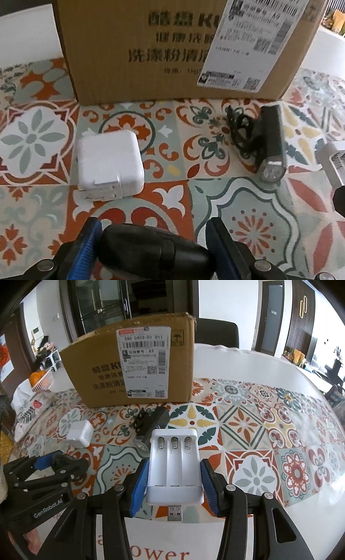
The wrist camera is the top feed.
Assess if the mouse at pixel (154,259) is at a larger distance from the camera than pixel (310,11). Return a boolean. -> false
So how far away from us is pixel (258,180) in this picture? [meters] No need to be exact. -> The depth of pixel (258,180) is 0.19 meters.
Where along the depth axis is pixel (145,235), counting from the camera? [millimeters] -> The distance from the camera to pixel (145,235) is 91 millimeters.
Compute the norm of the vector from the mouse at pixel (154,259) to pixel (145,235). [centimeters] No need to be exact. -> The vector from the mouse at pixel (154,259) to pixel (145,235) has a length of 1 centimeter.
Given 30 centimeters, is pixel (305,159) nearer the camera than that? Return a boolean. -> true
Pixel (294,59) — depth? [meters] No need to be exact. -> Looking through the camera, pixel (294,59) is about 0.21 meters away.
